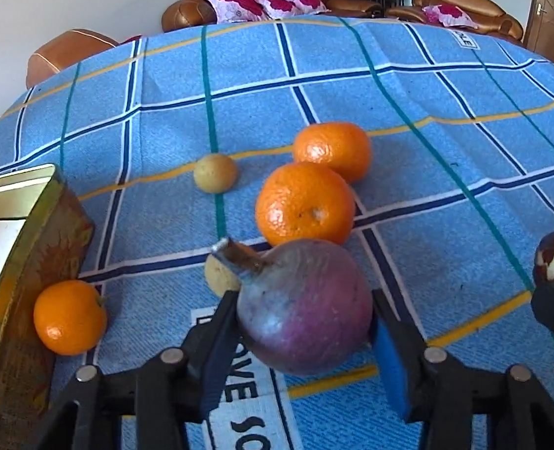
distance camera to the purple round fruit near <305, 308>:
87 millimeters.
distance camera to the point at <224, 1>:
1771 millimeters.
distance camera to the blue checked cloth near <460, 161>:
182 millimeters.
